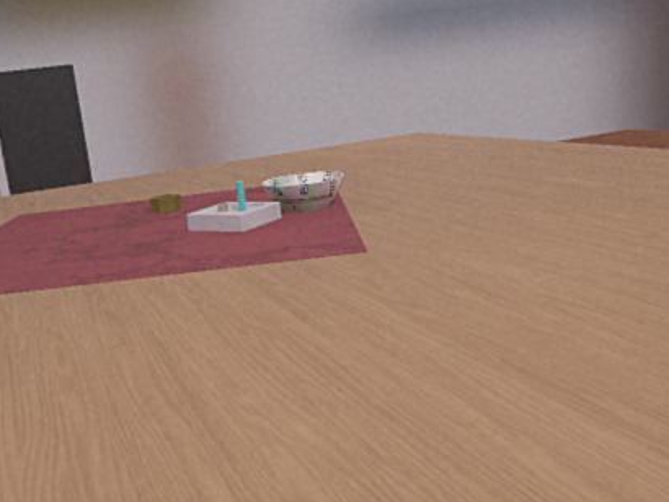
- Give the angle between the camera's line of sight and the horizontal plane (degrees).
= 13
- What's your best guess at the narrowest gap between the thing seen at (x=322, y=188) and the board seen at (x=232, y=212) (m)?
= 0.011
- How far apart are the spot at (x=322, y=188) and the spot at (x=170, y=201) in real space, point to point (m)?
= 0.215
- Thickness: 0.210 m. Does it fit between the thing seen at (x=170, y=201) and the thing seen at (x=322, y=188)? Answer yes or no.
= no
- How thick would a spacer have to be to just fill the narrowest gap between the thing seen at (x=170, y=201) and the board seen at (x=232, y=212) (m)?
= 0.109
